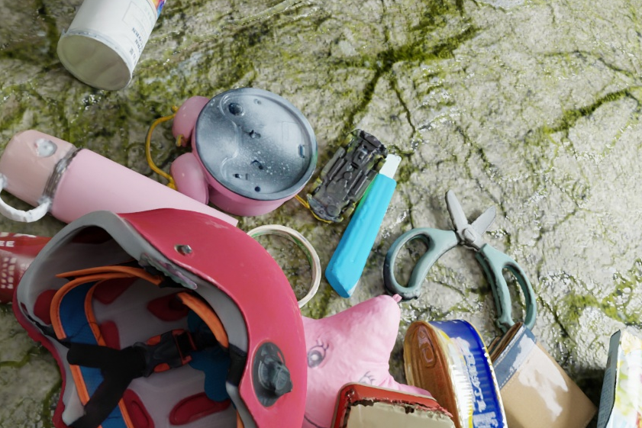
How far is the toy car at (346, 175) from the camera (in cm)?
70.0
